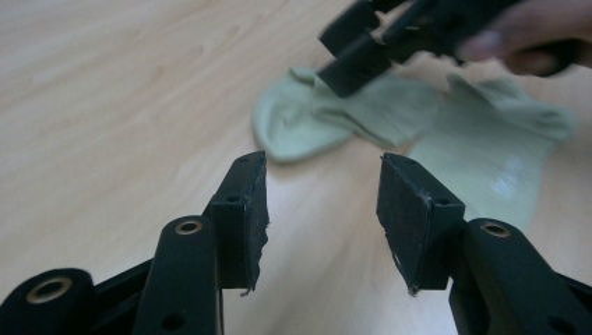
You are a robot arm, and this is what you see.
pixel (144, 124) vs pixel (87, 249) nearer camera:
pixel (87, 249)
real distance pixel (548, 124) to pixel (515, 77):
6.7 cm
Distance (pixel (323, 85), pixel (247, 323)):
17.3 cm
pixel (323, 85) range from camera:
23.6 cm
